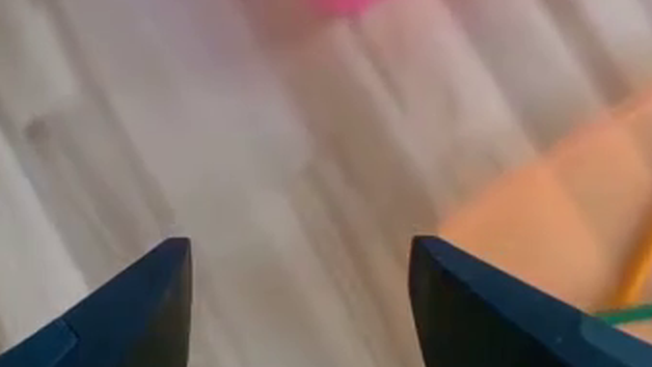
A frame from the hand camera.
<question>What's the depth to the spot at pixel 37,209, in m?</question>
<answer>Its depth is about 0.29 metres.</answer>
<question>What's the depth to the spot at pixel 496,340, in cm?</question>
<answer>It's 8 centimetres away.</answer>
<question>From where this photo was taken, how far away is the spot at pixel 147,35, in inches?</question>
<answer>It's about 12 inches away.</answer>
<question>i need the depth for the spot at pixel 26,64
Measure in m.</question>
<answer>It's roughly 0.29 metres from the lens.</answer>
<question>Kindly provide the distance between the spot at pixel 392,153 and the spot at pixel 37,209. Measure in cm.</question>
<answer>It comes to 18 centimetres.</answer>
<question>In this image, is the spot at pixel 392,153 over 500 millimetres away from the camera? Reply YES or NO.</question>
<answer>NO.</answer>
